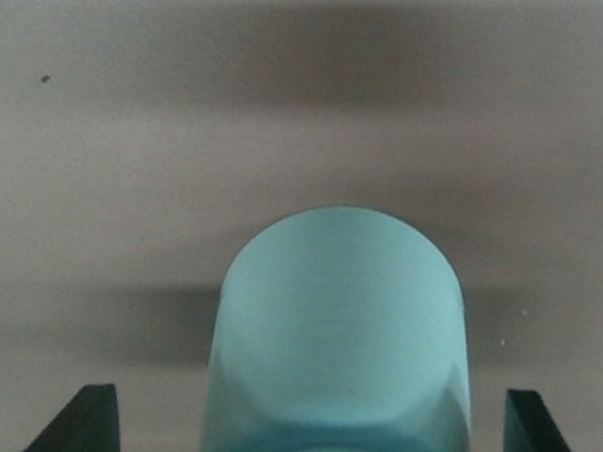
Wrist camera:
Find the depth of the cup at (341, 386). 12.4 cm.
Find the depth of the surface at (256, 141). 18.7 cm.
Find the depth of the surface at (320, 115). 18.3 cm.
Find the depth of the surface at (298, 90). 18.0 cm.
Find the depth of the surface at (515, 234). 19.2 cm.
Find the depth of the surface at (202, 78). 18.1 cm.
